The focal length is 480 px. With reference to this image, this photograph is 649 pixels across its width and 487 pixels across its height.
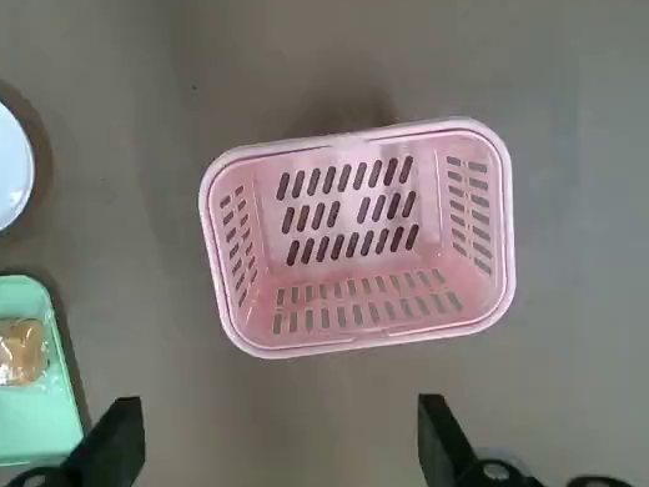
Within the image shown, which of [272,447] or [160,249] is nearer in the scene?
[160,249]

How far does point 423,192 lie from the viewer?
577mm

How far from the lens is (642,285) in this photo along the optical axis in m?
0.612

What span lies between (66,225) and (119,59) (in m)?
0.210

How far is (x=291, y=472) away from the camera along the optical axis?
2.211ft

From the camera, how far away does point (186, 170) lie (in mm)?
565

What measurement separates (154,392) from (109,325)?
0.109 m

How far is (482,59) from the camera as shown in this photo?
0.538 metres

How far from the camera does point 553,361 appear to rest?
63.8 cm

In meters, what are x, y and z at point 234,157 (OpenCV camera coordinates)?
(-0.078, -0.074, 0.412)

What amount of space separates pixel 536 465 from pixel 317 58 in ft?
1.999

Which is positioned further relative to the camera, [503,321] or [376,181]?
[503,321]

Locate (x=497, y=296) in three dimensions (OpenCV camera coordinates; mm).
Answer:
(163, 50, 461)

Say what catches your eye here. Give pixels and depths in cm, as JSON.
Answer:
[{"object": "basket", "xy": [358, 239], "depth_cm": 58.9}]

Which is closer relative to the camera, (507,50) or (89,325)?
(507,50)

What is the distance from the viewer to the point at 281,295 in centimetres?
56.5

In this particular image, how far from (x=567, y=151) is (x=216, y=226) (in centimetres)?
41.5

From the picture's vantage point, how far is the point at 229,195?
475mm
